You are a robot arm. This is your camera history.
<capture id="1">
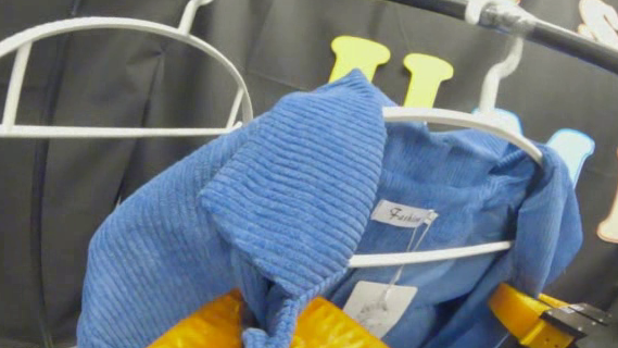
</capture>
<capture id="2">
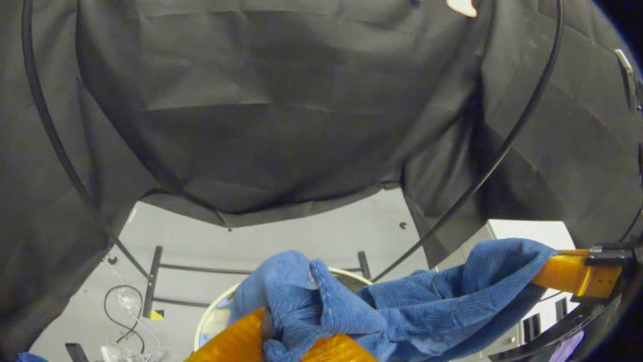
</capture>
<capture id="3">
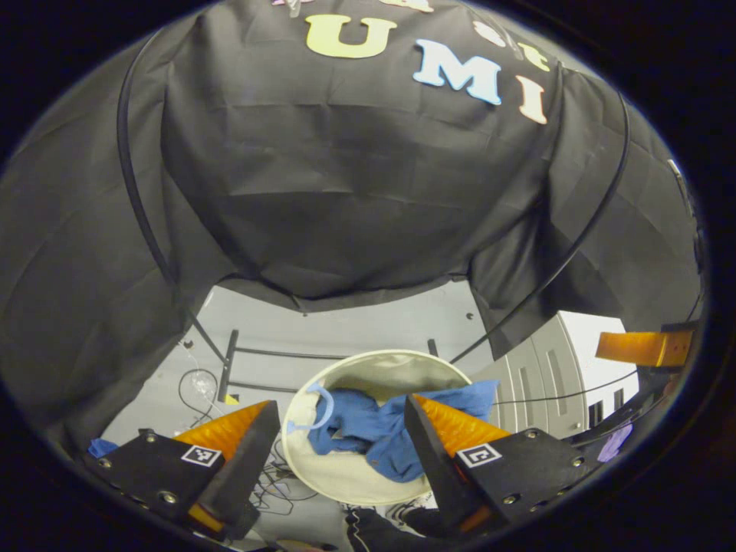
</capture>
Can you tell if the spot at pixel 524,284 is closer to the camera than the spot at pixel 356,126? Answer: no
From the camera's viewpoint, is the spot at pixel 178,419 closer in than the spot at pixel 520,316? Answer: yes
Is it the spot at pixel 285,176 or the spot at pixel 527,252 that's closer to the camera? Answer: the spot at pixel 285,176
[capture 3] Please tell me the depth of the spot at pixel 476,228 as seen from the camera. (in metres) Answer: roughly 1.159 meters
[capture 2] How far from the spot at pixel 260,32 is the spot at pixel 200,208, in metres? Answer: roughly 0.905 meters
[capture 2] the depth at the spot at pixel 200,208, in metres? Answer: roughly 1.110 meters
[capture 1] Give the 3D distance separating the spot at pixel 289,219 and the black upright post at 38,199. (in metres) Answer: roughly 0.476 meters
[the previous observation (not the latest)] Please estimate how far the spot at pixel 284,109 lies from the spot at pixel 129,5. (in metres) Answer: roughly 0.724 meters
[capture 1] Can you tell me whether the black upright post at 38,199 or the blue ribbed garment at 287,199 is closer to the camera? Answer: the blue ribbed garment
